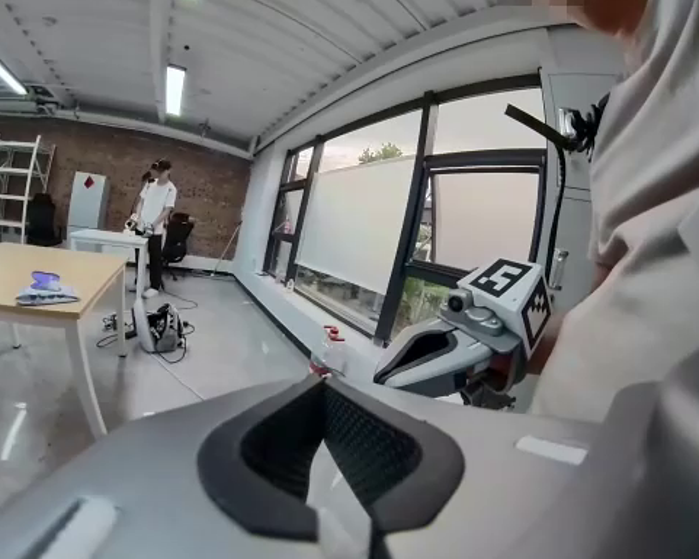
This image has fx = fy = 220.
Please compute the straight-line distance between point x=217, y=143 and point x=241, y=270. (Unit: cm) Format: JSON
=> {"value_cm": 253}
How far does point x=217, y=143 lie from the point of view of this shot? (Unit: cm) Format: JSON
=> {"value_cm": 320}
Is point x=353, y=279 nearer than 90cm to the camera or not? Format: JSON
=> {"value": false}
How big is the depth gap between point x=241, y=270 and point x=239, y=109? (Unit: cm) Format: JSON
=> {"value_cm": 128}
